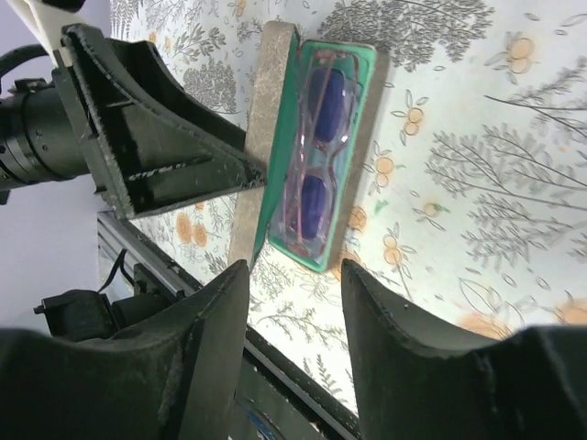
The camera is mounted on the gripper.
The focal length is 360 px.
Depth of the surface at [369, 172] from the viewer (mm)? Reply in plain English. Answer: The z-distance from the camera to the surface at [369, 172] is 248 millimetres.
Estimate, in the real 3D scene, the distance from the surface at [380, 313] to the surface at [410, 134]. Use mm. Reply in plain English. Answer: The vector from the surface at [380, 313] to the surface at [410, 134] has a length of 164 millimetres.
How far do you reckon the surface at [369, 172] is from the surface at [47, 21] (mm)? Reply in plain English. Answer: A string stretched from the surface at [369, 172] to the surface at [47, 21] would measure 206 millimetres.
